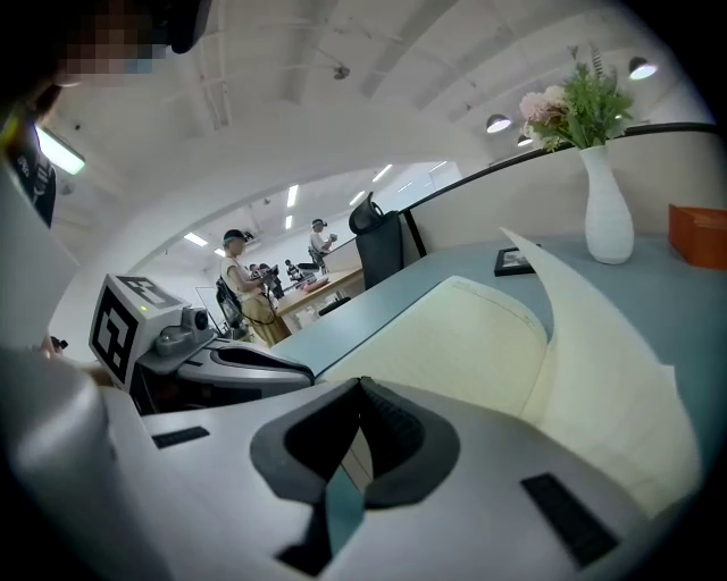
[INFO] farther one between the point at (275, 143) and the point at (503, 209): point at (275, 143)
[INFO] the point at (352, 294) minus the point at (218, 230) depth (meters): -1.96
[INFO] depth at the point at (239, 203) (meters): 1.75
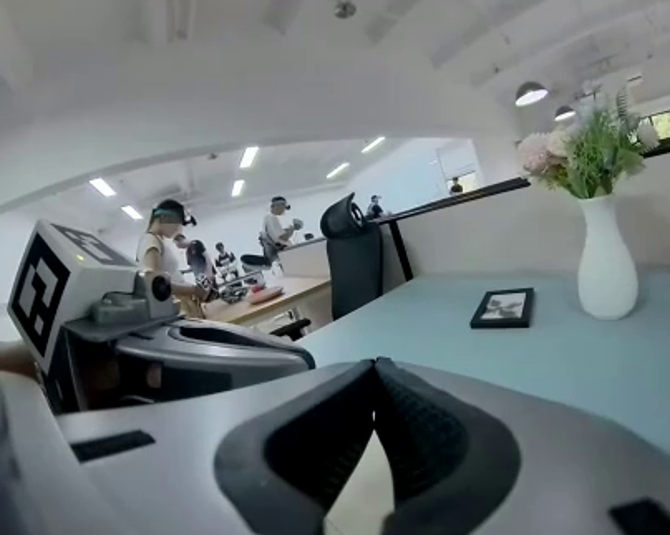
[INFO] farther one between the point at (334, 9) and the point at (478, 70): point at (478, 70)
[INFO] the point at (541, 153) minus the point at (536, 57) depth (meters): -2.23
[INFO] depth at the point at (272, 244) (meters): 2.94
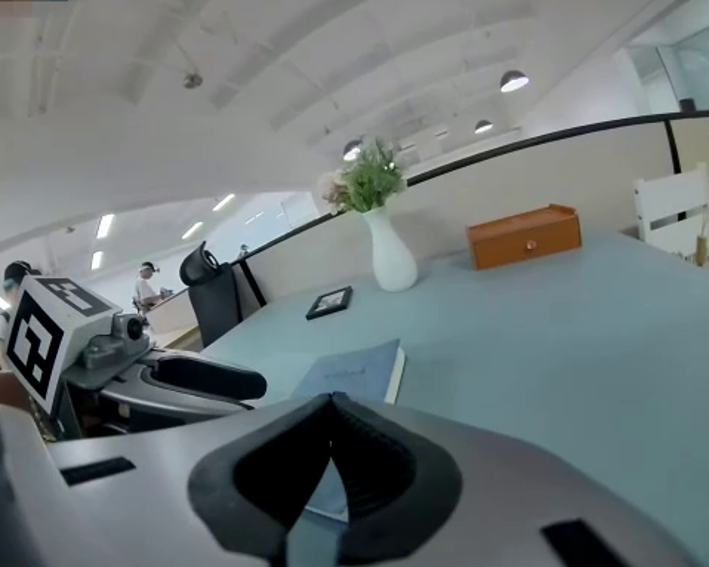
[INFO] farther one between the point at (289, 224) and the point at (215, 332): point at (289, 224)
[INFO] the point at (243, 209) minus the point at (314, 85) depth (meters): 2.02
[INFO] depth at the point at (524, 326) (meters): 0.25
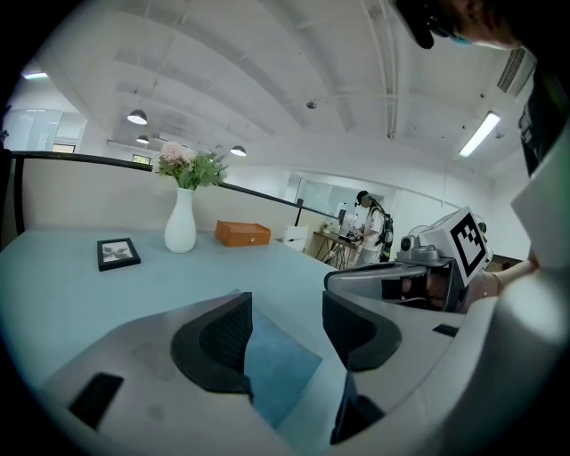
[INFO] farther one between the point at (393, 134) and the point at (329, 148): point at (329, 148)
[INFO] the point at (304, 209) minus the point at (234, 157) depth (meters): -3.56
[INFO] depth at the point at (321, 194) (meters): 4.64
